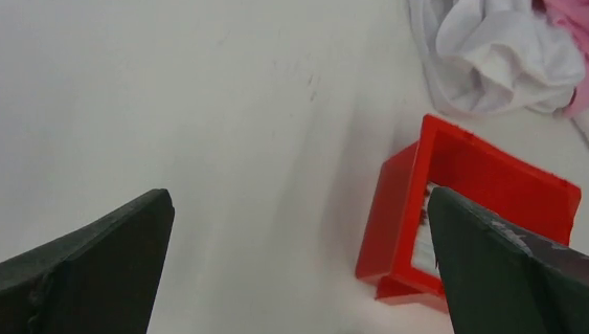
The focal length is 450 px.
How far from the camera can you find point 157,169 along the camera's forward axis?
0.318 meters

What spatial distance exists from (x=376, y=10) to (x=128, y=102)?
249mm

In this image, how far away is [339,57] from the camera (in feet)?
1.310

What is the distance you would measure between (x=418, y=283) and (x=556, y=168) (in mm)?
264

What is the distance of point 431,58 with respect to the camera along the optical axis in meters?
0.415

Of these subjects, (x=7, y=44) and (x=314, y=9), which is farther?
(x=314, y=9)

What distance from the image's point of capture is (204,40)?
1.184 feet

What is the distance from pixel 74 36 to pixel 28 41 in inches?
1.18

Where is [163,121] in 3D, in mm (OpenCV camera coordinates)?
(-95, -33, 330)

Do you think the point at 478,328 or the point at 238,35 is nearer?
the point at 478,328

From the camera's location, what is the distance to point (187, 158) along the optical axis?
32.7cm

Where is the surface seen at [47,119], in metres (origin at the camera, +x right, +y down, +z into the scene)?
(-0.166, -0.032, 0.305)

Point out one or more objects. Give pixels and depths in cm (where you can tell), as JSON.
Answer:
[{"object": "bin", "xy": [493, 193], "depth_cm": 35.9}, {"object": "cards", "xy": [426, 244]}]

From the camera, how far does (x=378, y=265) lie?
30.7 cm

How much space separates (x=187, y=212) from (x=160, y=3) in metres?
0.171

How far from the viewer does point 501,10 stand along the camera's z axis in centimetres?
38.1

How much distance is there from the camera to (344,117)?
0.381 metres

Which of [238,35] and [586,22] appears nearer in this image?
[238,35]
